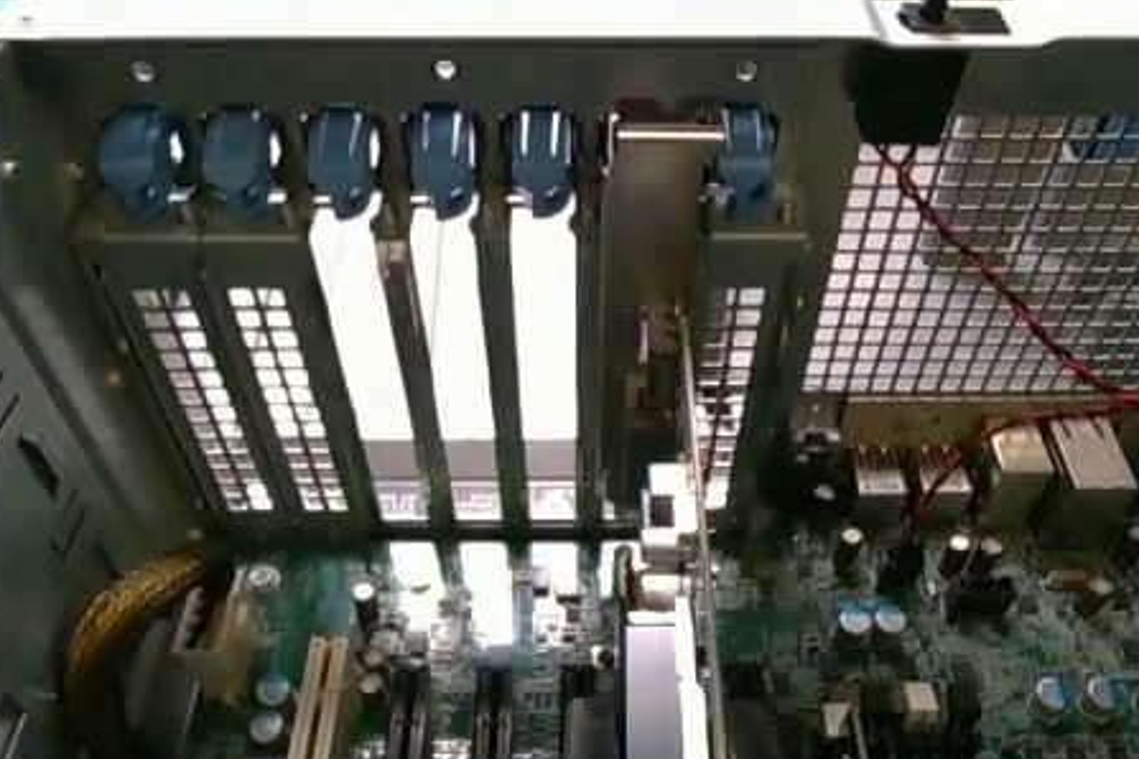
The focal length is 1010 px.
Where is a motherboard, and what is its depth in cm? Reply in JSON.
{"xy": [1104, 678], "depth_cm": 24.4}
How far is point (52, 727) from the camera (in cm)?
19.7
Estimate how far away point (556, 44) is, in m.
0.188
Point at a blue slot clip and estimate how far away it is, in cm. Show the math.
Position in the image: (340, 156)
Edge pixels: (343, 108), (343, 217)
Span in the image = 217 - 108 = 109 px
Physical span ≈ 2.2 cm
Depth = focal length · physical span / span in the image = 1010 · 2.2 / 109 = 20.4 cm
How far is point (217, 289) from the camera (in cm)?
21.0
